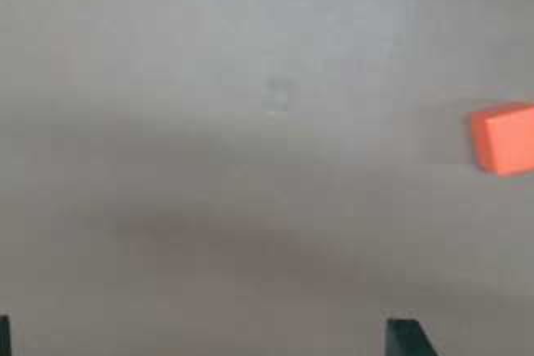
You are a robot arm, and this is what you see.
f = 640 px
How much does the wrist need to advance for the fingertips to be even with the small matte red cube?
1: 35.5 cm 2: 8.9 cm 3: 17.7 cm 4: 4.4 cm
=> 1
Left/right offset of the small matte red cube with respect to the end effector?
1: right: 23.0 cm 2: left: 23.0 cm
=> 1
